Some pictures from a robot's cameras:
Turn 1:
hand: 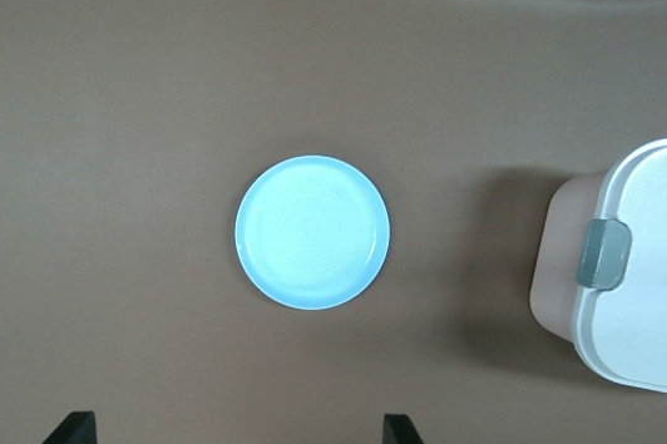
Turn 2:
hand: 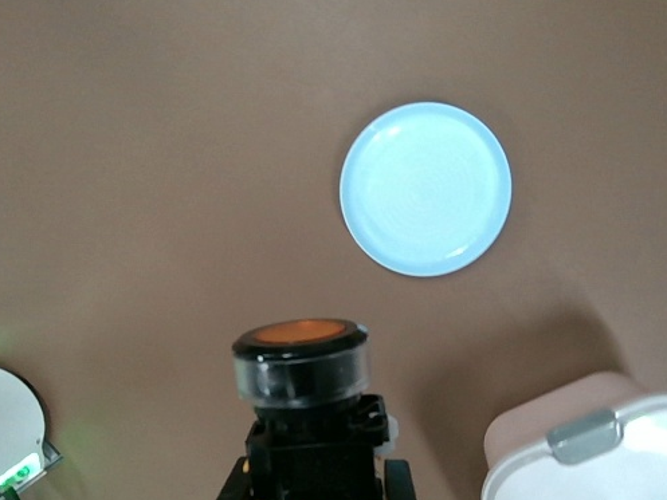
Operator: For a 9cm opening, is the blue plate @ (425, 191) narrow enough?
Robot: No
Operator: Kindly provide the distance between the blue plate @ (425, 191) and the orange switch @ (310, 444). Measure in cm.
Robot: That's roughly 48.9cm.
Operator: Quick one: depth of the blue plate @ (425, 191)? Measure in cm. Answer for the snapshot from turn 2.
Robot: About 58.2cm.
